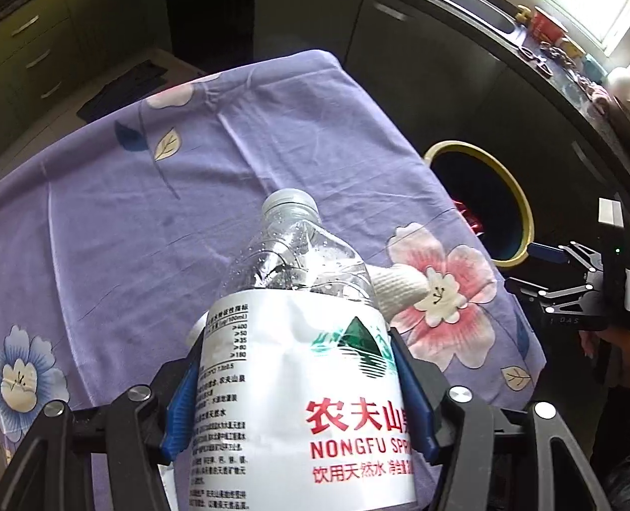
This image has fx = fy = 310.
1. Estimate how far the purple flowered tablecloth located at [151, 230] lies from the spot at pixel [460, 254] in the physical scene.
0.337m.
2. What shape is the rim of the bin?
Round, like a ring.
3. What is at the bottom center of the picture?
It is a plastic water bottle with a white label.
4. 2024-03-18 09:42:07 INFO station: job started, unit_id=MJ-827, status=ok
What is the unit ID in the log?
MJ-827
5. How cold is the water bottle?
Can't tell from the photo.
6. Verify: the purple flowered tablecloth located at [151, 230] has smaller depth from the camera than the spot at pixel [374, 193].
Yes.
7. closer to camera: the spot at pixel [460, 254] or the spot at pixel [152, 396]?
The spot at pixel [152, 396].
8. Between the spot at pixel [527, 145] and the spot at pixel [105, 283], what's closest to the camera?
The spot at pixel [105, 283].
